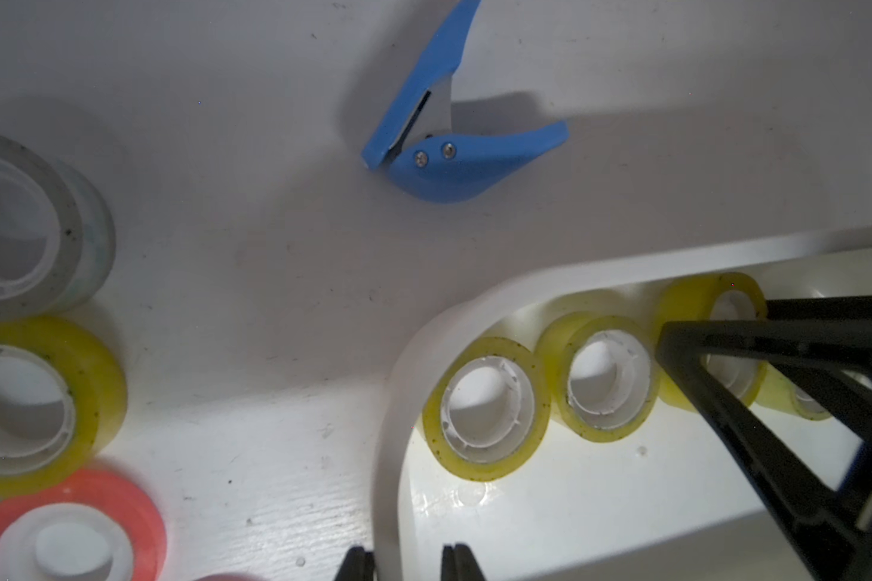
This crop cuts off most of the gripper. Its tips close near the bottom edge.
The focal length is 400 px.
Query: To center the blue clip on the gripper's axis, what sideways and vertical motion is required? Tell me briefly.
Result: About 0.4 inches right and 3.0 inches up.
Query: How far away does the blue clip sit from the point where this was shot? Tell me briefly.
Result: 4.9 inches, roughly.
